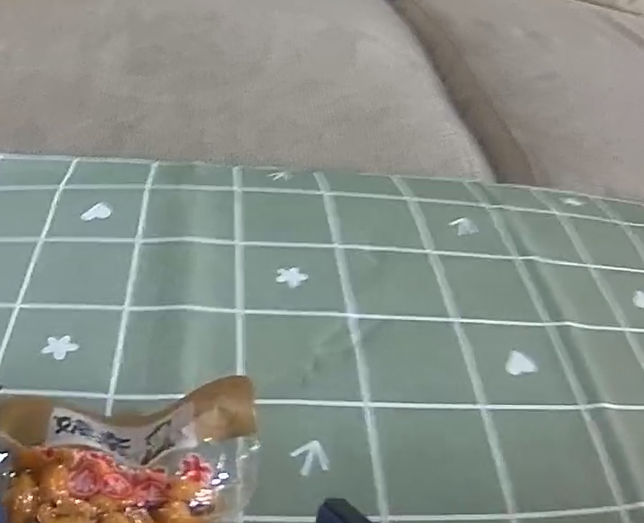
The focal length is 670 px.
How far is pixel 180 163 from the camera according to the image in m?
0.383

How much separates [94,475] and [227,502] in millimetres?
47

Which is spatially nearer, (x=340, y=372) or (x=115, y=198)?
(x=340, y=372)

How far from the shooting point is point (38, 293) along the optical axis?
0.890ft

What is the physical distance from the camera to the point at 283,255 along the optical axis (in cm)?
31.5

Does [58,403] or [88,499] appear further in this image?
[58,403]

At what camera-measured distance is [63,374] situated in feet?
0.778

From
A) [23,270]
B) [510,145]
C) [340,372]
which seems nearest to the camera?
[340,372]

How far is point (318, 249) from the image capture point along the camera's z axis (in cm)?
32.1

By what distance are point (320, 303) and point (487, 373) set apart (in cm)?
7.8

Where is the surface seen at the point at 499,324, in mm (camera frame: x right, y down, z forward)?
(81, 26, 295)

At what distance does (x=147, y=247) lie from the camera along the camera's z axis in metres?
0.306

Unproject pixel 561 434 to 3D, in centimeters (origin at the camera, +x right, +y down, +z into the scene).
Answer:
(9.7, 6.4, 24.7)

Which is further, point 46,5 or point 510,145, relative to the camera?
point 46,5

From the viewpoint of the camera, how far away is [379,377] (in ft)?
0.848

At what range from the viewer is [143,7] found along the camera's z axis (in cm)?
57.1

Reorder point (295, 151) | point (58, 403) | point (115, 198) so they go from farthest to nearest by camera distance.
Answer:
point (295, 151)
point (115, 198)
point (58, 403)

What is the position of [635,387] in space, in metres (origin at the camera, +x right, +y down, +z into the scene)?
(0.144, 0.050, 0.275)

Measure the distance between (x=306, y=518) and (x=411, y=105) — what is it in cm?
36.3

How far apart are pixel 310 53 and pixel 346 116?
0.097 m

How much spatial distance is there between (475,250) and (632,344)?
0.093 metres

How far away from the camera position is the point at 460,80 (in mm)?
570

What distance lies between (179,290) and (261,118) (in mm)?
191
